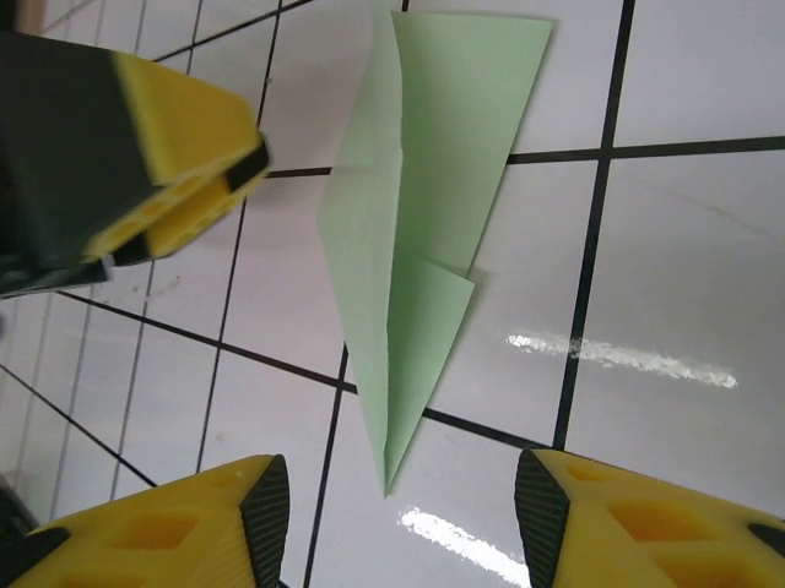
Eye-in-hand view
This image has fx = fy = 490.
Along its own axes, the gripper should go toward the thin pale mint-green paper sheet near (448, 80) by 0.021 m to the right and 0.064 m up.
Along the tool axis, the thin pale mint-green paper sheet near (448, 80) sits beyond the tool tip by 0.154 m.
